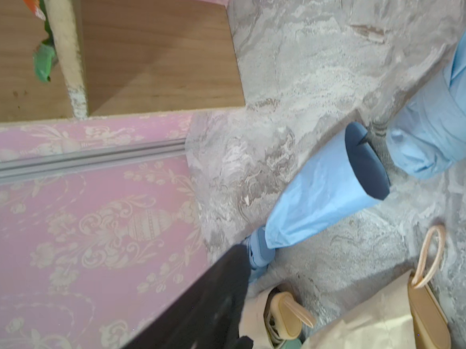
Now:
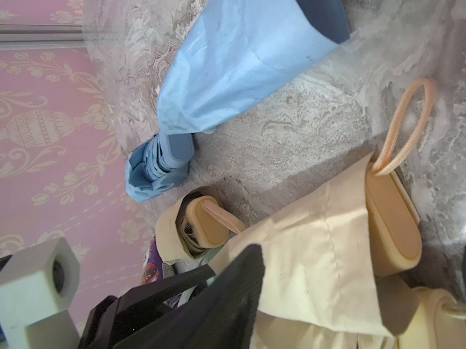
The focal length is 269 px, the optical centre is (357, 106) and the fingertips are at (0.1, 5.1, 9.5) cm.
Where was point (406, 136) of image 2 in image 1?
[431, 260]
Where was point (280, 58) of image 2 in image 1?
[348, 208]
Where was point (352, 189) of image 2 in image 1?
[400, 299]
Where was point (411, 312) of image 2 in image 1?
out of view
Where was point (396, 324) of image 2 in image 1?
out of view
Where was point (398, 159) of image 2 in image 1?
[428, 277]
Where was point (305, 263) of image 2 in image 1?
out of view
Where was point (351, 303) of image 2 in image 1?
out of view
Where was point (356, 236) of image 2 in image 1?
[406, 335]
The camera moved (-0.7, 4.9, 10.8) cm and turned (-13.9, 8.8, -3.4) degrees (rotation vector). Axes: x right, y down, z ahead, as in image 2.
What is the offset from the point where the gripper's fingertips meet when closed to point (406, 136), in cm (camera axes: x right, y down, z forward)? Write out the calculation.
In image 1: (431, 260)
Lens distortion: small, but non-square pixels can throw off triangulation
Estimated depth ≈ 14.7 cm
Right of the camera = (x - centre x) × depth / focal length = (406 - 357) × 14.7 / 269 = 2.7 cm
Down from the camera = (y - centre y) × depth / focal length = (136 - 106) × 14.7 / 269 = 1.6 cm
From the fingertips = (right, down, depth) - fingertips = (2.7, 1.6, 14.7) - (0.1, 5.1, 9.5) = (2.6, -3.5, 5.2) cm
Between the fingers? no
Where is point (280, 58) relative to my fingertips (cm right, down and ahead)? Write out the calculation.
In image 1: (348, 208)
Lens distortion: small, but non-square pixels can throw off triangulation
Estimated depth ≈ 14.8 cm
Right of the camera = (x - centre x) × depth / focal length = (280 - 357) × 14.8 / 269 = -4.2 cm
Down from the camera = (y - centre y) × depth / focal length = (58 - 106) × 14.8 / 269 = -2.6 cm
From the fingertips = (right, down, depth) - fingertips = (-4.2, -2.6, 14.8) - (0.1, 5.1, 9.5) = (-4.3, -7.7, 5.3) cm
Between the fingers? no
